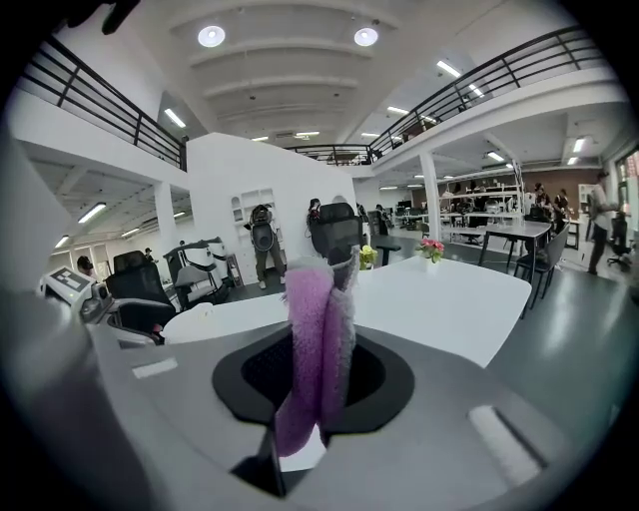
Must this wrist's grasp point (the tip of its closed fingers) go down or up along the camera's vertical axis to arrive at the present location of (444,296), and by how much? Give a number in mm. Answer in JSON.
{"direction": "down", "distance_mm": 97}

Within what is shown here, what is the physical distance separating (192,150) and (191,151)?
1.37 inches

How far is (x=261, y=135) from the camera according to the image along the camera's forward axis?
6229mm

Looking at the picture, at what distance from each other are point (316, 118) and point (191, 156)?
5943mm

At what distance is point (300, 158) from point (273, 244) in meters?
2.22

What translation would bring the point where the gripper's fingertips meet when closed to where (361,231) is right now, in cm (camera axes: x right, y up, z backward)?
(42.9, 22.8, -130.6)

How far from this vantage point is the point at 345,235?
137.6cm

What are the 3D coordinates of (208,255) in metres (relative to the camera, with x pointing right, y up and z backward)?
(-1.792, -0.112, -2.156)

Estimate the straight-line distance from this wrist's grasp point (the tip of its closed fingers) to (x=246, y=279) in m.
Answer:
3.17

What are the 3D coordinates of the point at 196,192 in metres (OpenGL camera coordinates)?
(-2.817, 1.322, -2.822)

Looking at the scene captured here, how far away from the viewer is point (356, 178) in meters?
5.45

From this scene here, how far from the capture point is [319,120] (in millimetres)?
6047

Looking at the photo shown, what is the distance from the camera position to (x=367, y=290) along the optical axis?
538mm

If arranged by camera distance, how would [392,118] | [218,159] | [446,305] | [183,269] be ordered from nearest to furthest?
[446,305] → [183,269] → [218,159] → [392,118]

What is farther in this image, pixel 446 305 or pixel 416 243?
pixel 416 243

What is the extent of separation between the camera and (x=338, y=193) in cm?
358.5

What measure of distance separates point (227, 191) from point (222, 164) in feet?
2.22

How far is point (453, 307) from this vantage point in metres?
0.32

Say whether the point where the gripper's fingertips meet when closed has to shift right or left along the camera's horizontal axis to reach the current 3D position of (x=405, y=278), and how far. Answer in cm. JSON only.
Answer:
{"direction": "right", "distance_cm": 36.7}

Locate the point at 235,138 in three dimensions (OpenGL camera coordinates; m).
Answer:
(-1.946, 2.613, -2.821)

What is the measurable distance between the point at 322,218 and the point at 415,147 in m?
3.95

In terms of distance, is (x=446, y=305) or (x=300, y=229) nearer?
(x=446, y=305)

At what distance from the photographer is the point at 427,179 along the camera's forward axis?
306.5 cm

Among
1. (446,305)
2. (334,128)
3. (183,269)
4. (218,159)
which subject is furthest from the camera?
(334,128)

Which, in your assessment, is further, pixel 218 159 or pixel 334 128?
pixel 334 128

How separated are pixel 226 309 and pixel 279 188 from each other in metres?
3.15

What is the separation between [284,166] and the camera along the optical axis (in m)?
3.17
